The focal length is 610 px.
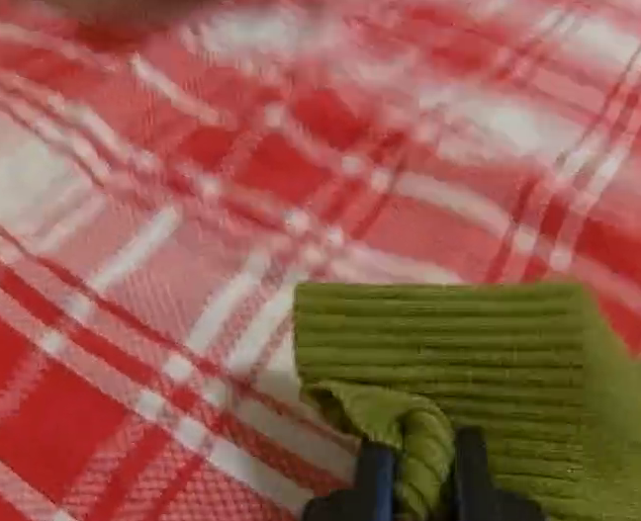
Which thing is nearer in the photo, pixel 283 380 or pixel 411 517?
pixel 411 517

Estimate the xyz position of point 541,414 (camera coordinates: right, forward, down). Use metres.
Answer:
(0.041, 0.106, 0.029)

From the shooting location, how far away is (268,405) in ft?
0.498

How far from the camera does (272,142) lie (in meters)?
0.232

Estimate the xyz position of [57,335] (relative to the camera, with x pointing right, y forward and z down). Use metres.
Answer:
(-0.078, 0.165, 0.021)

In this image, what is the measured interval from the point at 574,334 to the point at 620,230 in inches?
4.60

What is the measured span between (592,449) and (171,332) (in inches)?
4.50

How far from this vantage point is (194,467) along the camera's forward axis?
5.50 inches

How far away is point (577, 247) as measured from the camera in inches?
7.76

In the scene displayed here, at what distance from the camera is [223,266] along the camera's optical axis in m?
0.185

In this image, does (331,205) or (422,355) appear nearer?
(422,355)

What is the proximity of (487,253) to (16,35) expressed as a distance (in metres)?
0.310

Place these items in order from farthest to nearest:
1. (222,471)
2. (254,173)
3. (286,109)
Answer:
(286,109)
(254,173)
(222,471)

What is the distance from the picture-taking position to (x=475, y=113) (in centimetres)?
26.6

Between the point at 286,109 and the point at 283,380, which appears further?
the point at 286,109

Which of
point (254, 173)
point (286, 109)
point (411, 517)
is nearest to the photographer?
point (411, 517)

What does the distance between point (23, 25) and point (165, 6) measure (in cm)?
9.5

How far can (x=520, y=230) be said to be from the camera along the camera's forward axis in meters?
0.202

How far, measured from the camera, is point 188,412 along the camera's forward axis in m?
0.150

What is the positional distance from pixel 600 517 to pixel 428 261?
100 mm

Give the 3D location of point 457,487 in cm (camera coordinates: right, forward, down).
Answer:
(2.1, 9.1, 3.7)

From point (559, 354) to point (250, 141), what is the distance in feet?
0.513

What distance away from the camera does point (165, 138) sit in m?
0.234
